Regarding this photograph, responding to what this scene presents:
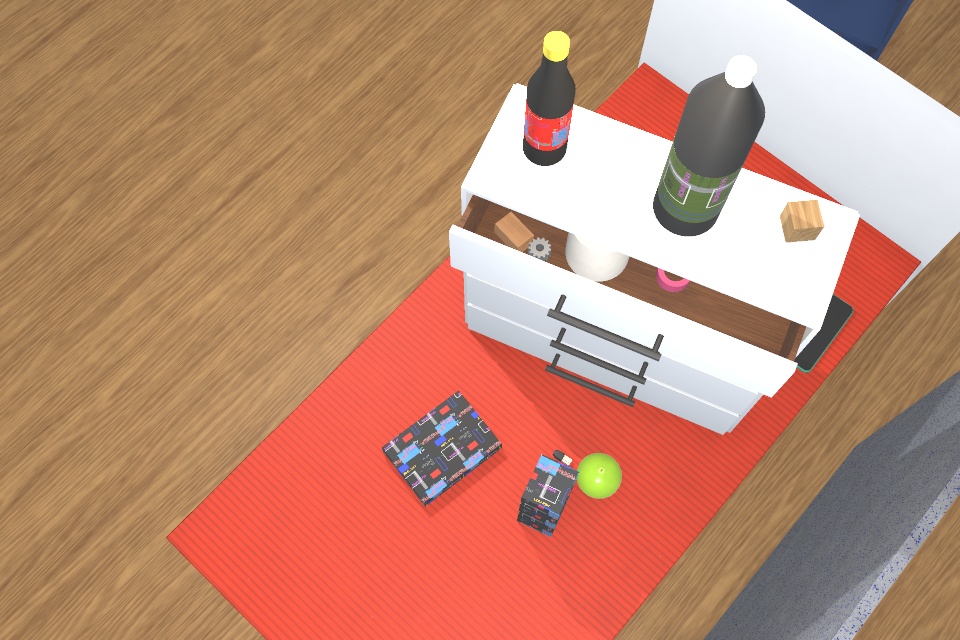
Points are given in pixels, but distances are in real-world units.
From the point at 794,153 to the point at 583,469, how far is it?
28.87 inches

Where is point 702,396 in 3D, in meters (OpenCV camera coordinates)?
(0.355, 0.122, 1.629)

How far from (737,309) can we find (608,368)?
247 millimetres

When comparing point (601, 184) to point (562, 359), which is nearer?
point (601, 184)

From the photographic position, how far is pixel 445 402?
1.744m

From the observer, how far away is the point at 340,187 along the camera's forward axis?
2.921 meters

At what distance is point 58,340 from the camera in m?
2.749

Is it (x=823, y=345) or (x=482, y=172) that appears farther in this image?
(x=823, y=345)

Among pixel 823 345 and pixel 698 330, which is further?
pixel 823 345

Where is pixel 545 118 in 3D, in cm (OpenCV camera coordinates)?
(8.1, -25.1, 127.0)

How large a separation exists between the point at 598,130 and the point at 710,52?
58.0cm

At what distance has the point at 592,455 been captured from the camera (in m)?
1.684

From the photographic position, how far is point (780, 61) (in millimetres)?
1749

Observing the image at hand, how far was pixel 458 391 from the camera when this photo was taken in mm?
1751

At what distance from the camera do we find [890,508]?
165.9 cm

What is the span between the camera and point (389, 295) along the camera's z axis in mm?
2799

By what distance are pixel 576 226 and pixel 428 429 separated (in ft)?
1.758
